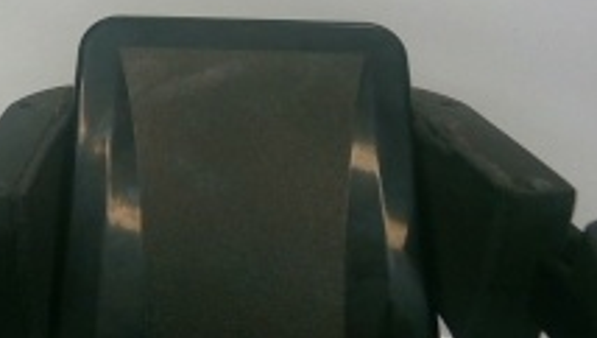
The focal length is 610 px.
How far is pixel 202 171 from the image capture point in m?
0.081

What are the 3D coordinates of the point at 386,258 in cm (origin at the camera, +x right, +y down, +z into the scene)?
(1.1, 1.2, 8.3)

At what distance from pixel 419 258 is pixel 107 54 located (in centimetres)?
5.3

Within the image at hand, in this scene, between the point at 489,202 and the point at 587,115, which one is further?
the point at 587,115

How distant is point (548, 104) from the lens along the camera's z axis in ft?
0.591

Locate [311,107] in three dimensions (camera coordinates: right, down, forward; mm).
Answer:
(1, -9, 88)

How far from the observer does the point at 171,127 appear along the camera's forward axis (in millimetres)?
83

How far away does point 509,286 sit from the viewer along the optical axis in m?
0.080

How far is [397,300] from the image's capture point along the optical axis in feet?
0.266

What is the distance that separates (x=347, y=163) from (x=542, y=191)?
0.024m

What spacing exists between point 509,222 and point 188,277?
0.038m

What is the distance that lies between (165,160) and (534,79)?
0.441 ft

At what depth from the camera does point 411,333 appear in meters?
0.080

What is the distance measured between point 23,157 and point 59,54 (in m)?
0.115

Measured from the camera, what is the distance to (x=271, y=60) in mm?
90

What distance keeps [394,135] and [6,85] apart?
13.0 cm

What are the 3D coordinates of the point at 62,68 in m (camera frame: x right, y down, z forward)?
(-0.071, -0.030, 0.174)

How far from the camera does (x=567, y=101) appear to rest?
18.1 cm

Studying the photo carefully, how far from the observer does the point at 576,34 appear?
191 millimetres

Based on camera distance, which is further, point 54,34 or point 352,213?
point 54,34

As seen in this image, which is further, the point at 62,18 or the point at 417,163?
the point at 62,18
